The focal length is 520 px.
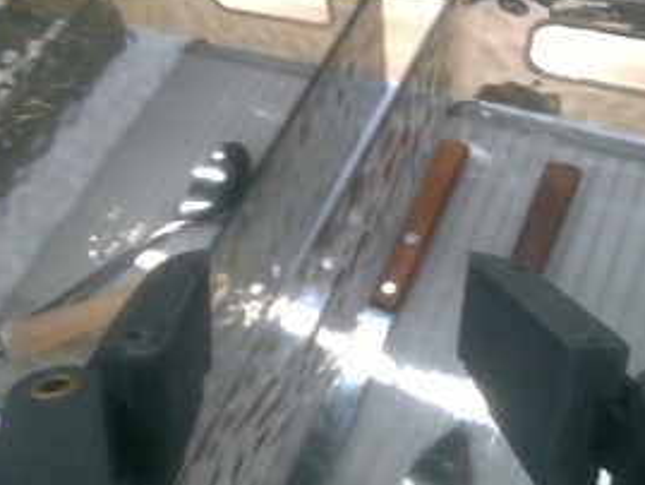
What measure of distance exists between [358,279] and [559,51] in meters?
0.140

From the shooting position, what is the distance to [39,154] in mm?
281

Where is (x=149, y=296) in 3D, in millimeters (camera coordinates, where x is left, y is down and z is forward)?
(28, 9, 82)

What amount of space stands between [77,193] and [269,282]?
0.150m

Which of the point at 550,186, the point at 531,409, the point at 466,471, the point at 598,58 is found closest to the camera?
the point at 531,409

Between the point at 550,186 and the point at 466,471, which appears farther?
the point at 550,186

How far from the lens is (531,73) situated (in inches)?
10.49

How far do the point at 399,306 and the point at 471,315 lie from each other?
0.481 feet

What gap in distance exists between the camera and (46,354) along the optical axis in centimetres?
26.2

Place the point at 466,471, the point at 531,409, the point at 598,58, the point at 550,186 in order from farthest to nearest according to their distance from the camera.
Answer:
1. the point at 550,186
2. the point at 598,58
3. the point at 466,471
4. the point at 531,409

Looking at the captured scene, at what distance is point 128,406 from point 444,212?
8.80 inches

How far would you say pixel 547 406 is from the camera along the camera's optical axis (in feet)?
0.249

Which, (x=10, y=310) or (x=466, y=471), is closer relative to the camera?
(x=466, y=471)

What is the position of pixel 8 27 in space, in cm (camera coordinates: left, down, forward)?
(18.5, -12.6, 29.6)

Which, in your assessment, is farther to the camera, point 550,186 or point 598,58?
point 550,186

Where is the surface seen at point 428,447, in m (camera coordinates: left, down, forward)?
(-0.044, 0.086, 0.219)

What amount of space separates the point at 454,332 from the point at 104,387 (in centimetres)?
19.7

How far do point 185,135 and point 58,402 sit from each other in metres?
0.281

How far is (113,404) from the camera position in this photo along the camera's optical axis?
6.8 cm

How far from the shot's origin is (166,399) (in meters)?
0.070

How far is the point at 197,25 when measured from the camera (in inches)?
13.83

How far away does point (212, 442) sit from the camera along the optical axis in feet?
0.537

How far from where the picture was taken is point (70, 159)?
30.0cm
